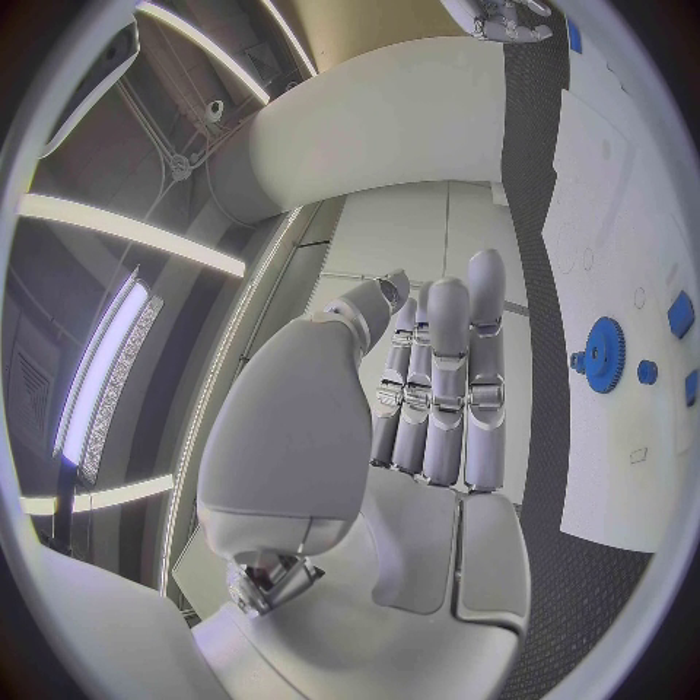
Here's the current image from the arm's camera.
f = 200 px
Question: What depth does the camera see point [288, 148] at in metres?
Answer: approximately 1.055 m

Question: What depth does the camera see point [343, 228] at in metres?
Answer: approximately 1.428 m

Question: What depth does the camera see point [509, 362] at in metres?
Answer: approximately 0.845 m

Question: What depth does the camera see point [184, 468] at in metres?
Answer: approximately 1.012 m

